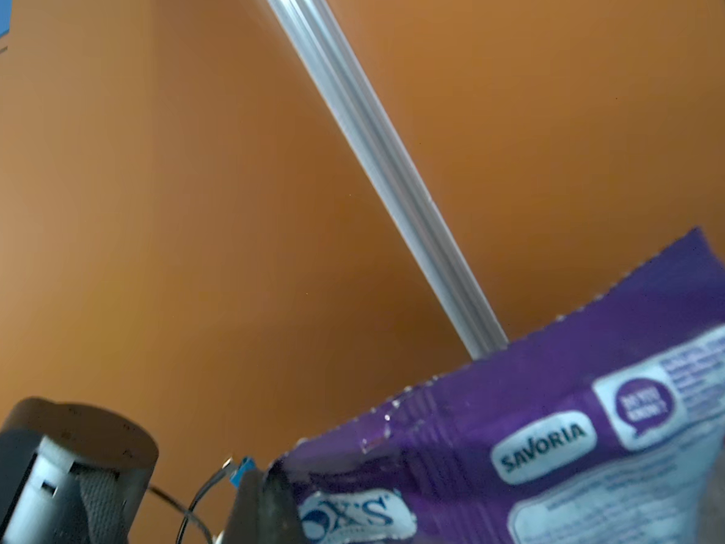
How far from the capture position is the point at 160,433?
18.36 inches

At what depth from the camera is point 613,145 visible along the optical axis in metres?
0.41

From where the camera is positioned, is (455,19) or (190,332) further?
(190,332)

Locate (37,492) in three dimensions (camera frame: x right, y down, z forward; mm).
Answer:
(-124, 80, 136)

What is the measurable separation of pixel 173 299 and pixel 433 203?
0.37 meters

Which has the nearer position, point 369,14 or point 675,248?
point 675,248

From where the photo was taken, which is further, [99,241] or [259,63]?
[259,63]

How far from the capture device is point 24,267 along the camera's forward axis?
370mm

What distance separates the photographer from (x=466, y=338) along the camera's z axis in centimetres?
70.9

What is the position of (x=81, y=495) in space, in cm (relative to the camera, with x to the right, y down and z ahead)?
(-10.8, 8.2, 14.1)

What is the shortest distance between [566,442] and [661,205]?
0.38 metres

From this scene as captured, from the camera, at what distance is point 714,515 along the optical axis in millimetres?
498

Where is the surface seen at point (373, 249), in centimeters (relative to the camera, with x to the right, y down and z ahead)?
(0.9, -3.2, 61.0)

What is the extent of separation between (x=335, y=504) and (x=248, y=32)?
0.53 meters

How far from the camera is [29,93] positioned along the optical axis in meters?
0.36

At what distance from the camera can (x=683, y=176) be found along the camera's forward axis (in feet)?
1.27

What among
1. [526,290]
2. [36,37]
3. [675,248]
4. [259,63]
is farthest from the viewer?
[526,290]

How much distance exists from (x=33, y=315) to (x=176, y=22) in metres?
0.36

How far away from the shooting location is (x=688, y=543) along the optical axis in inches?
4.70

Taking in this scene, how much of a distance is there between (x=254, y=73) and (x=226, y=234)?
7.64 inches

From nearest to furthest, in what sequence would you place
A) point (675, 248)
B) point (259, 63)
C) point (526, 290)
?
point (675, 248), point (259, 63), point (526, 290)

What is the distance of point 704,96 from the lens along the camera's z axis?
1.127 ft

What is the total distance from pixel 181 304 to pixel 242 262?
0.09m
